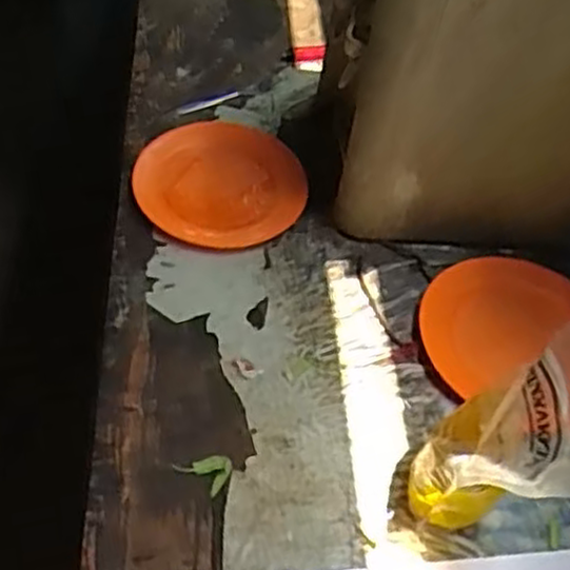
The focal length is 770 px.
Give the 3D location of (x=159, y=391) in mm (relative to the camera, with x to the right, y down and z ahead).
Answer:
(-134, 111, 811)

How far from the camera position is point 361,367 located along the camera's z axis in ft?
2.866

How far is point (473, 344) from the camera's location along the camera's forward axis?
2.977 feet

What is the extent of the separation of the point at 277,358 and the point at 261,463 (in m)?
0.125

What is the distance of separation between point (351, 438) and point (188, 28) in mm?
776

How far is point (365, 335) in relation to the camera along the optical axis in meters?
0.902

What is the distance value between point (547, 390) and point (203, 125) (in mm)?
615

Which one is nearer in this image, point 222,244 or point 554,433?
point 554,433

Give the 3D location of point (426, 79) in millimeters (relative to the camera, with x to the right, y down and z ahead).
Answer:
(149, -221, 828)

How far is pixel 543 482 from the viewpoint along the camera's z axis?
24.41 inches

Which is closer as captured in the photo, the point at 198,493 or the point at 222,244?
the point at 198,493

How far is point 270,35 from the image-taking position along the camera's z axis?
1291mm

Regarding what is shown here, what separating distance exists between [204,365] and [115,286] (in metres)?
0.147

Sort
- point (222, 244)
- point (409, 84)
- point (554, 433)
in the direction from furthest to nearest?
1. point (222, 244)
2. point (409, 84)
3. point (554, 433)

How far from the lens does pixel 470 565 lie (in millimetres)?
749

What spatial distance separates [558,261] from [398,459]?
396mm

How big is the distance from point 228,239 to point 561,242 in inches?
16.73

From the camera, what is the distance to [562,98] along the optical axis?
0.847m

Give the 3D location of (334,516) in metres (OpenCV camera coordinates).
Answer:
(0.044, 0.220, 0.764)

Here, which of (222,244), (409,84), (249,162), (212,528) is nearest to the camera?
(212,528)

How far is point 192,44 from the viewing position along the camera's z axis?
124.0 cm

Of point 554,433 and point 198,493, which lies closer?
point 554,433

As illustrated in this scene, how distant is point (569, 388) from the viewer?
0.648 metres
